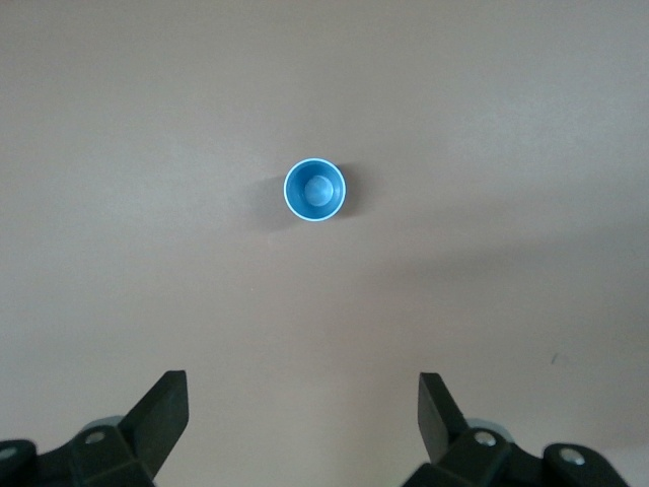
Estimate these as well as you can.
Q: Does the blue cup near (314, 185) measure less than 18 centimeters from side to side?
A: yes
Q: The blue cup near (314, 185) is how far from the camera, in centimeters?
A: 56.9
